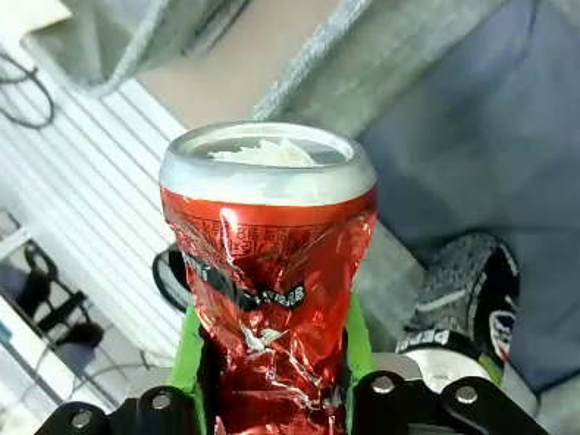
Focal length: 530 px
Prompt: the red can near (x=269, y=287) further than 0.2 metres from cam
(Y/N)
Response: N

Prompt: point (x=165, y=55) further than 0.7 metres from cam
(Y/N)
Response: N

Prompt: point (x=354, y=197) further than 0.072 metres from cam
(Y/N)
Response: Y

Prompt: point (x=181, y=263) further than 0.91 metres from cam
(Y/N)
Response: N

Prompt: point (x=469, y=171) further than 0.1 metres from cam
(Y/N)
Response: Y

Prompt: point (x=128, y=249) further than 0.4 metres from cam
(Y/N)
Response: Y

